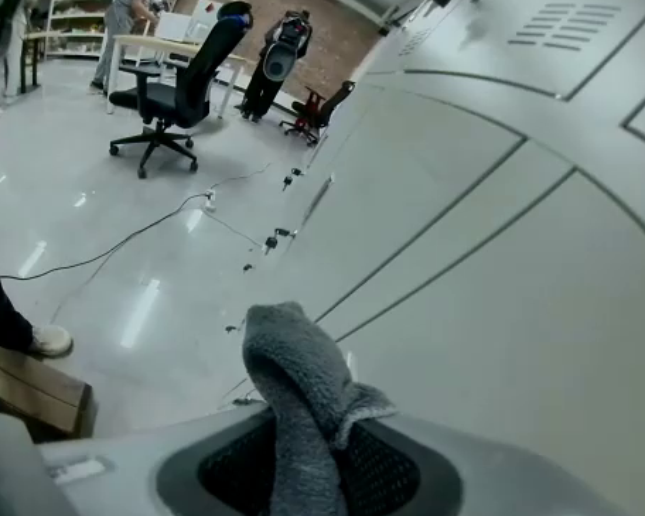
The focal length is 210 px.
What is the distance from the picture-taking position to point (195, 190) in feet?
4.174

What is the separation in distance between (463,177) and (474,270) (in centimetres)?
5.3

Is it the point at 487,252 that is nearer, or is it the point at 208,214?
the point at 487,252

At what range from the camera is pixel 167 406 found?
50.4 centimetres

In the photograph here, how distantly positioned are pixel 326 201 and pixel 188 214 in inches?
44.69

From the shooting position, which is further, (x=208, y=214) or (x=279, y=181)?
(x=279, y=181)

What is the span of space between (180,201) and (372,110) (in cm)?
126.2

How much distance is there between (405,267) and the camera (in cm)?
11.0

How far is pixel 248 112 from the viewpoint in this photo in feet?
8.363

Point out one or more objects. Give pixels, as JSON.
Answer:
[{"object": "locker doors", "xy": [539, 290]}]

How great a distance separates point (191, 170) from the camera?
1.380 metres

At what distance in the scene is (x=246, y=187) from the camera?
1.570m

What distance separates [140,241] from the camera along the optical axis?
85.1cm

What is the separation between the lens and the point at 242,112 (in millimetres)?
2632

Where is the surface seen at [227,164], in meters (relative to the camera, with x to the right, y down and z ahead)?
(-0.771, -0.793, 1.652)

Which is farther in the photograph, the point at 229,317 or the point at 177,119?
the point at 177,119

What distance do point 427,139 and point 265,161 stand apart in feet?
7.086

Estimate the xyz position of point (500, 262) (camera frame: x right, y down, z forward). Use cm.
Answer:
(6.3, -0.1, 6.5)
